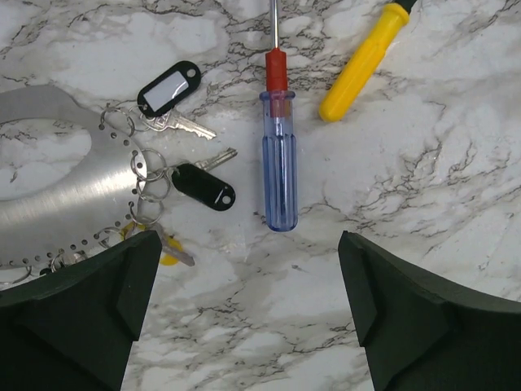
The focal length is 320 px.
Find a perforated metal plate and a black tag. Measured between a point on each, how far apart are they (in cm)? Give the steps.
Perforated metal plate: at (62, 217), depth ≈ 23.6 cm
Black tag: at (192, 181), depth ≈ 22.9 cm
Offset in the image plane ≈ 10.3 cm
Depth offset = 23.6 − 22.9 = 0.7 cm
Distance = √(offset in the image plane² + depth offset²) = √(10.3² + 0.7²) = 10.3 cm
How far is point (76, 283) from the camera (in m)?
0.08
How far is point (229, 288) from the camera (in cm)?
25.5
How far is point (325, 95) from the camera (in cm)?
22.5
